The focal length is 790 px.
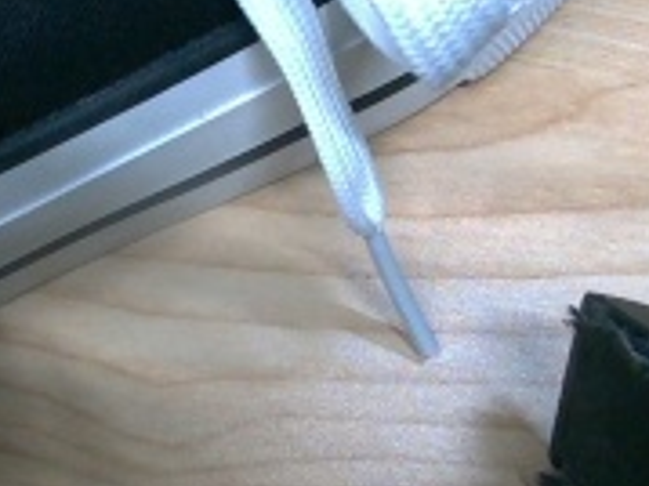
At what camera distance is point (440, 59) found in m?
0.09

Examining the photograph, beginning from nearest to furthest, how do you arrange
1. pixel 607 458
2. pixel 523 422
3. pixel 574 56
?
pixel 607 458 < pixel 523 422 < pixel 574 56

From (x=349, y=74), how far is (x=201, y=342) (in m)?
0.04

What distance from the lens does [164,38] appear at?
0.302 ft

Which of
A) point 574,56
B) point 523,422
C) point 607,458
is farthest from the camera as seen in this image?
point 574,56

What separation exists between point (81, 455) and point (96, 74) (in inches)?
1.92

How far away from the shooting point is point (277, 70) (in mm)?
103

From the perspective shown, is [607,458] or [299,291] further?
[299,291]

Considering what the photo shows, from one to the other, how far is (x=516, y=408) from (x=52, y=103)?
7.3cm

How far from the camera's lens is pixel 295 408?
0.11 meters

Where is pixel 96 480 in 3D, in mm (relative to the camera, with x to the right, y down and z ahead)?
(-29, 31, 97)

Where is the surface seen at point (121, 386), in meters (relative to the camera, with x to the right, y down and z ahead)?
(-0.028, 0.020, 0.104)

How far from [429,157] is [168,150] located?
1.92 inches

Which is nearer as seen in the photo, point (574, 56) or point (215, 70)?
point (215, 70)

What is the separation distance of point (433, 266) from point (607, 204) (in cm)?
3.1

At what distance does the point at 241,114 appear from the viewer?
104 millimetres

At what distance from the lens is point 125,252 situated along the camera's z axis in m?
0.12

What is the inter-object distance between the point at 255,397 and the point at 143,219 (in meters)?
0.03

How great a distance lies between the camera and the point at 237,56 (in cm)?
9.8

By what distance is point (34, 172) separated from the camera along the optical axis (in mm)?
87

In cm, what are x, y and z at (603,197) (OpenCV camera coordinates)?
(4.3, -0.7, 13.4)

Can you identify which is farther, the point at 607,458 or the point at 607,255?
the point at 607,255

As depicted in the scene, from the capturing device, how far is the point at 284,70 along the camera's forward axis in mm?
97
